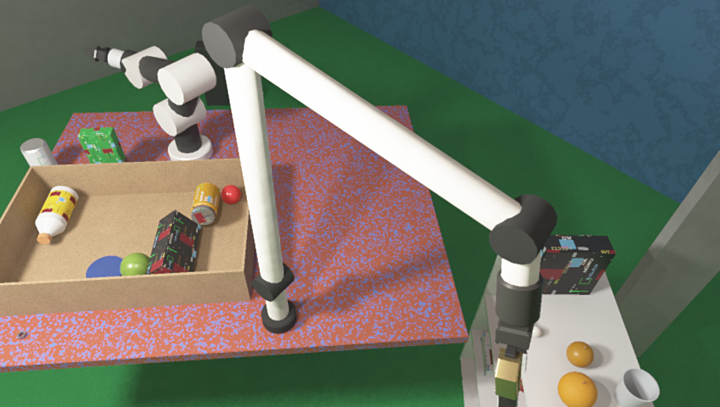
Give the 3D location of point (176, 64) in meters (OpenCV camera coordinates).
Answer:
(-0.479, -0.362, 1.267)

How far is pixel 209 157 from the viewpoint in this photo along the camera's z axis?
1.545m

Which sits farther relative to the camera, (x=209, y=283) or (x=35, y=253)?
(x=35, y=253)

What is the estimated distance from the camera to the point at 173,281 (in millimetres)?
1102

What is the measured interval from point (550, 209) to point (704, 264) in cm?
124.1

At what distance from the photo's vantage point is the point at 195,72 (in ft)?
4.189

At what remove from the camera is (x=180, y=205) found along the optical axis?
1.400 meters

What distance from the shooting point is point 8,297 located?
1087 mm

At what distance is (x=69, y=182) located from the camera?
1.373 metres

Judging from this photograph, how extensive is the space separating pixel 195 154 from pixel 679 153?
2.339m

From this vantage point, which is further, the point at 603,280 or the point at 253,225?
the point at 603,280

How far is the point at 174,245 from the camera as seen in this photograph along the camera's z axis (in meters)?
1.185

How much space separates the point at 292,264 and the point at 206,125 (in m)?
0.690

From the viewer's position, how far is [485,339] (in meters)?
1.678

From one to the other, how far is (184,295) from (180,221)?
201 millimetres

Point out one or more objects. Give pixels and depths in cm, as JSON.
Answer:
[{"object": "coaster", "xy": [104, 267], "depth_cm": 123.5}, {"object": "ball", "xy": [230, 194], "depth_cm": 137.1}, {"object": "bottle", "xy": [55, 213], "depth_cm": 128.0}, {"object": "box", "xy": [174, 245], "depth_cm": 118.5}]

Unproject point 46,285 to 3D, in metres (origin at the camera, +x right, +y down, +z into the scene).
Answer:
(-0.691, 0.180, 1.070)

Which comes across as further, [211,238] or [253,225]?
[211,238]
